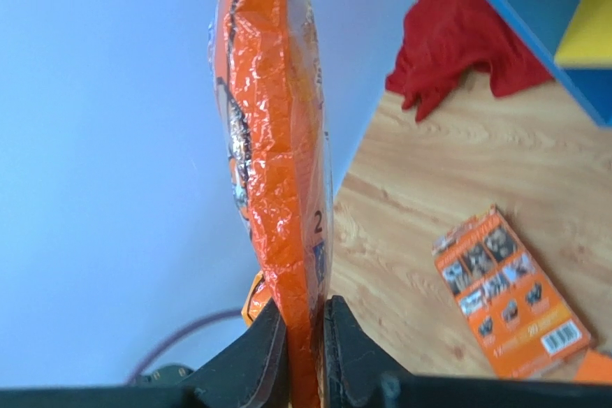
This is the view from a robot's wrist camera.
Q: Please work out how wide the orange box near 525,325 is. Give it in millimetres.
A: My estimate is 96 mm.
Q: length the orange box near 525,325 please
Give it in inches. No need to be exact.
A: Around 7 in, longest side.
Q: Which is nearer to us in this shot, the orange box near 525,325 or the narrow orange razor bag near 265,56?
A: That's the narrow orange razor bag.
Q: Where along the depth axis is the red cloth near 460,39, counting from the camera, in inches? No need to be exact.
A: Depth: 24 in.
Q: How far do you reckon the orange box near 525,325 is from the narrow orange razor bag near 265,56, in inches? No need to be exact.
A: Somewhere around 18 in.
